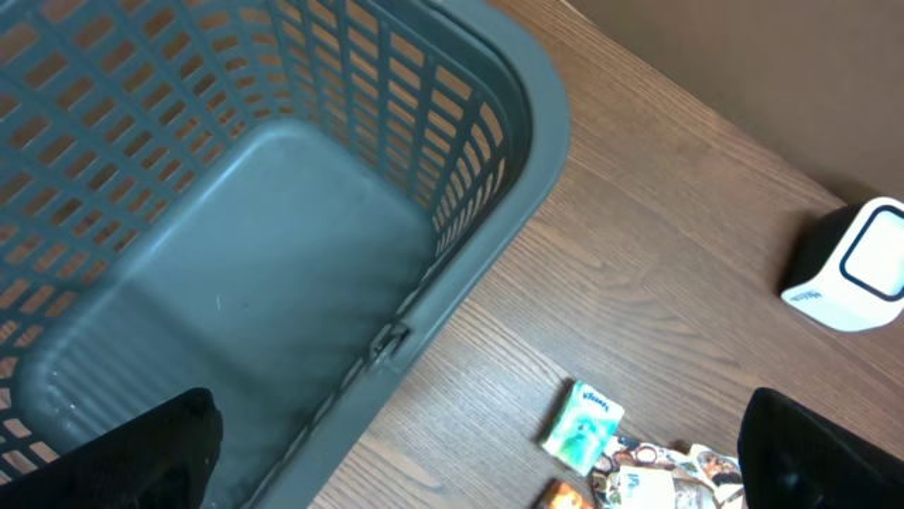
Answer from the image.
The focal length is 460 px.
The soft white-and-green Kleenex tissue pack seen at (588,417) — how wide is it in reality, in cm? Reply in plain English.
A gripper closing on the soft white-and-green Kleenex tissue pack seen at (588,417) needs an opening of about 5.3cm.
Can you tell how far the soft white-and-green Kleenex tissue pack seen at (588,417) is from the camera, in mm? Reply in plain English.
The estimated depth of the soft white-and-green Kleenex tissue pack seen at (588,417) from the camera is 447mm.
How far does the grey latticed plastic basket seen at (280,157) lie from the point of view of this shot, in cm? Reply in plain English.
Looking through the camera, the grey latticed plastic basket seen at (280,157) is about 46.6cm away.
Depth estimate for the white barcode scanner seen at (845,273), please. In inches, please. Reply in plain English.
Looking through the camera, the white barcode scanner seen at (845,273) is about 18.2in away.
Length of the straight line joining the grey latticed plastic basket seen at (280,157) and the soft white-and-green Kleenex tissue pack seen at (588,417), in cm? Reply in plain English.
In the real scene, the grey latticed plastic basket seen at (280,157) and the soft white-and-green Kleenex tissue pack seen at (588,417) are separated by 40.2cm, point to point.
